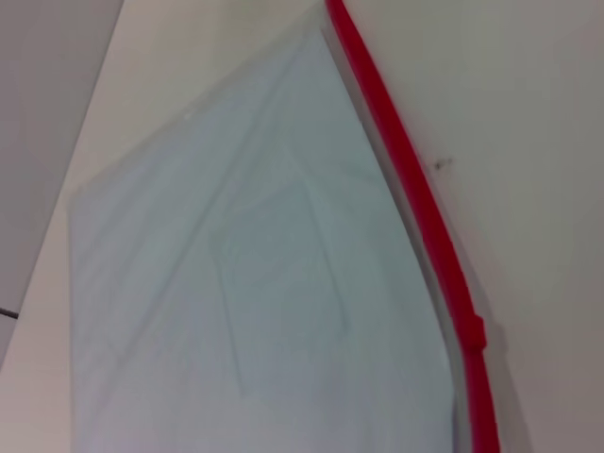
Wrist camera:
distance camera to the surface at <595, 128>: 0.20 meters
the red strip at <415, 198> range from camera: 0.24 meters
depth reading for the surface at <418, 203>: 0.23 meters
